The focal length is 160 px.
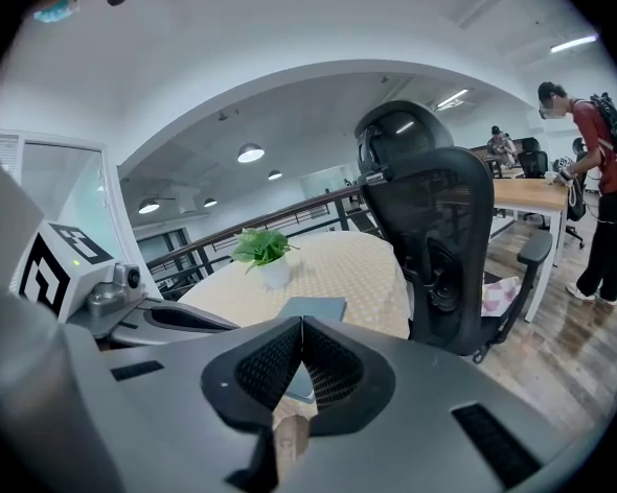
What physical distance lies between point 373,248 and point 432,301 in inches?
10.84

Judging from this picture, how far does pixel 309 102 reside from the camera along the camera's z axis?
2702 mm

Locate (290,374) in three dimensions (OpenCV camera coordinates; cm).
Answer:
(-1.1, 8.5, 8.8)

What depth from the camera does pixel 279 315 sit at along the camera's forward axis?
0.347 meters

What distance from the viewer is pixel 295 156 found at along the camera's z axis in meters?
4.842

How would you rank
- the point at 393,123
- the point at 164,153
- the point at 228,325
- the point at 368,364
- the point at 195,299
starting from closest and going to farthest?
the point at 368,364, the point at 228,325, the point at 393,123, the point at 195,299, the point at 164,153

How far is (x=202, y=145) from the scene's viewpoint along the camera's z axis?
2821mm

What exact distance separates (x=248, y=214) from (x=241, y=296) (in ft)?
18.211

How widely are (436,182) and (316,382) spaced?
36.0cm

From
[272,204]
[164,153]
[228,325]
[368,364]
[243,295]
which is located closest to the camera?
[368,364]

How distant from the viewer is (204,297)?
0.589 metres

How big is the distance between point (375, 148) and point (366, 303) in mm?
376

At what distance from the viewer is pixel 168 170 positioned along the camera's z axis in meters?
2.931

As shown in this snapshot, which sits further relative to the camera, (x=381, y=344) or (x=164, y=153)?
(x=164, y=153)

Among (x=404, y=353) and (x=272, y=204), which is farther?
(x=272, y=204)

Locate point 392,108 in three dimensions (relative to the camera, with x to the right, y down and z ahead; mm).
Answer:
(191, -305, 256)

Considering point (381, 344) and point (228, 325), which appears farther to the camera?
point (228, 325)

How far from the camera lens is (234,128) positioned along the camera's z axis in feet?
9.138

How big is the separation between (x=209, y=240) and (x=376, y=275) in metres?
1.398

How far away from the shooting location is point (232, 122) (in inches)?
101.01

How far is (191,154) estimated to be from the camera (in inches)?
113.46

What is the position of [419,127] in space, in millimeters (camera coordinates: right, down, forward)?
(244, -252, 249)

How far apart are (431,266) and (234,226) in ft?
4.544
